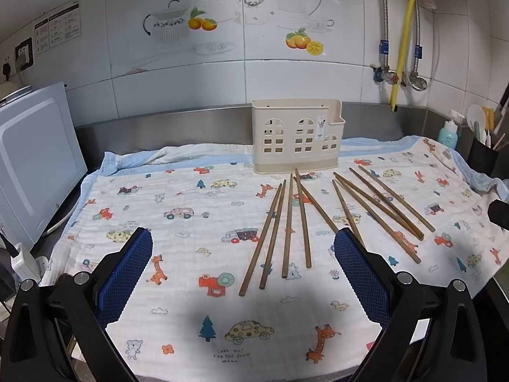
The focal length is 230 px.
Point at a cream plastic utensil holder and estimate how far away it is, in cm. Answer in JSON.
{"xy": [294, 133], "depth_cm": 42.8}
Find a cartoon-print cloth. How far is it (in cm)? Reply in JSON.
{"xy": [184, 327], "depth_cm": 19.7}
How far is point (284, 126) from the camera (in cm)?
42.0
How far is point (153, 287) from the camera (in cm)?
24.2
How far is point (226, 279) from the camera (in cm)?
25.7
